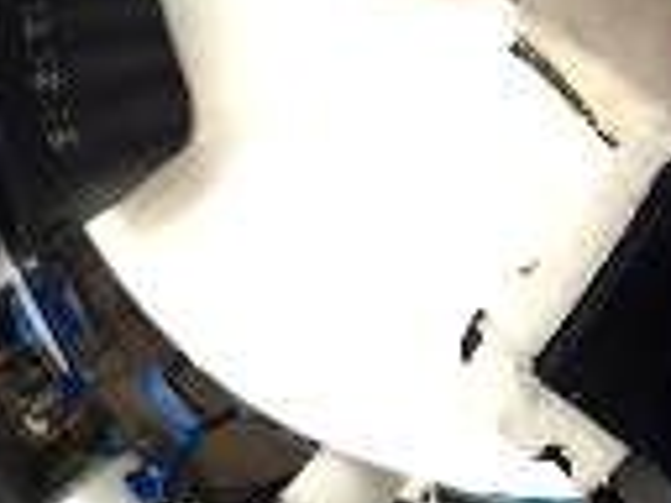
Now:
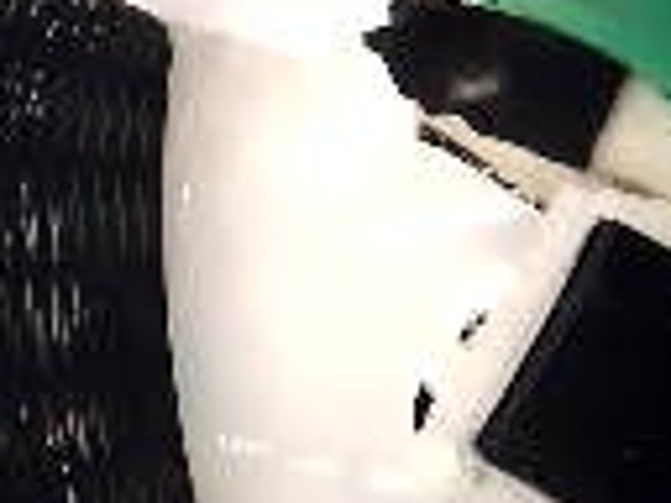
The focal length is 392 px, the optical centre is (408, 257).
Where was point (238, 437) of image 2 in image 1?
out of view
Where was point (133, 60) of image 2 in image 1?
out of view
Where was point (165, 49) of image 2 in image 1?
out of view
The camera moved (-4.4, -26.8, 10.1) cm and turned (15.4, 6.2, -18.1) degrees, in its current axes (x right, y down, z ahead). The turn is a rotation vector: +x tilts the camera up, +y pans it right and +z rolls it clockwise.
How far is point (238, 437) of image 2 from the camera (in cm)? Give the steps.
Match in image 1: out of view, so can't triangulate
Depth by eye: about 13.3 cm
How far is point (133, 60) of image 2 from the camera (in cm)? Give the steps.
Match in image 1: out of view, so can't triangulate
Depth by eye: about 12.9 cm
